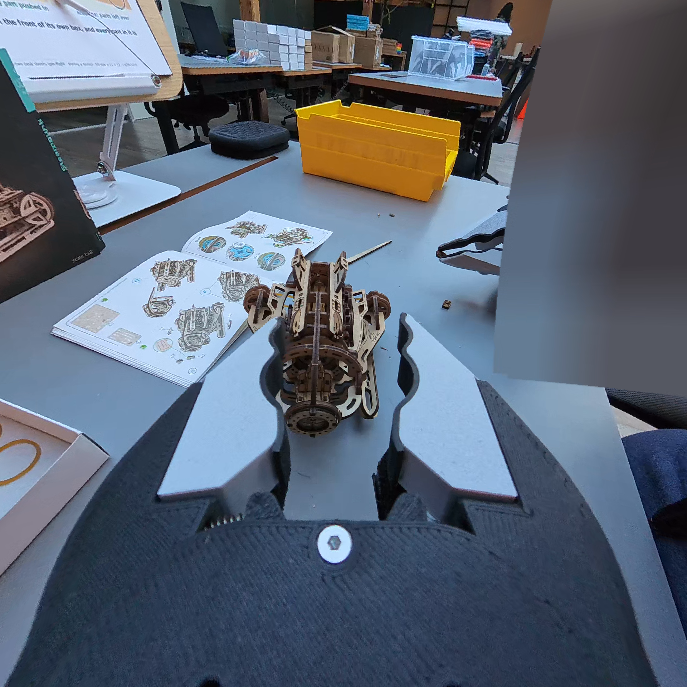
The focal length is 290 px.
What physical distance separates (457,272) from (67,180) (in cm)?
43.7

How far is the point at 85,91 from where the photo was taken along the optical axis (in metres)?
0.302

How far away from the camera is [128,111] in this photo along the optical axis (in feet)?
12.038

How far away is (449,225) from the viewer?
48.7 centimetres

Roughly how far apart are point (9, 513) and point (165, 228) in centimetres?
35.7

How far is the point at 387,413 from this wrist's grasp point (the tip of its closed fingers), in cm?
10.6

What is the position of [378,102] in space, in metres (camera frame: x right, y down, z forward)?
(0.198, -1.356, 1.622)

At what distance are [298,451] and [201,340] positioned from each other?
0.437 feet

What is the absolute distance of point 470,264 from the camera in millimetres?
299

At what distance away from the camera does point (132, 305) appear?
0.885ft

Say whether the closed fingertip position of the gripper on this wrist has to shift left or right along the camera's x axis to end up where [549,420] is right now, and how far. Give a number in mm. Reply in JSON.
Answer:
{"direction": "right", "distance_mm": 168}

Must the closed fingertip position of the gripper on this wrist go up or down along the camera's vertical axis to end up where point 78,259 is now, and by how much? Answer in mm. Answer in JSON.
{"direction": "up", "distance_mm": 77}

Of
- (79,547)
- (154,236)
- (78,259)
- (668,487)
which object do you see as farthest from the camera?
(154,236)

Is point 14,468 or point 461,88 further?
point 461,88

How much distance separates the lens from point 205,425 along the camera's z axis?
77 mm

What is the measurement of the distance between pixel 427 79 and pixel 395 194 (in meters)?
1.767

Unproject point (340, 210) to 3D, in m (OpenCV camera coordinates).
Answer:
(-0.005, -0.223, 0.486)

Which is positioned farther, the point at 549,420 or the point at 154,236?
the point at 154,236

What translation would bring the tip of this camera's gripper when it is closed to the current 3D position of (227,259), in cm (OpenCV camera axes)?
(-13.6, -8.5, 18.8)

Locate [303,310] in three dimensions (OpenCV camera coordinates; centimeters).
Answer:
(-2.5, -2.0, 18.0)

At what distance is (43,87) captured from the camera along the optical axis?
0.890 ft

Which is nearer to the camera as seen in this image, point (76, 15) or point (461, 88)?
point (76, 15)

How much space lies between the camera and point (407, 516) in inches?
2.24

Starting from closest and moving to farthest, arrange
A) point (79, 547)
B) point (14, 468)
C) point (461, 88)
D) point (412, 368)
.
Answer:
point (79, 547) → point (412, 368) → point (14, 468) → point (461, 88)

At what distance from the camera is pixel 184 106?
90.05 inches

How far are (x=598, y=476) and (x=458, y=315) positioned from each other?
17.9 centimetres

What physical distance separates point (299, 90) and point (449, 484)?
13.817ft
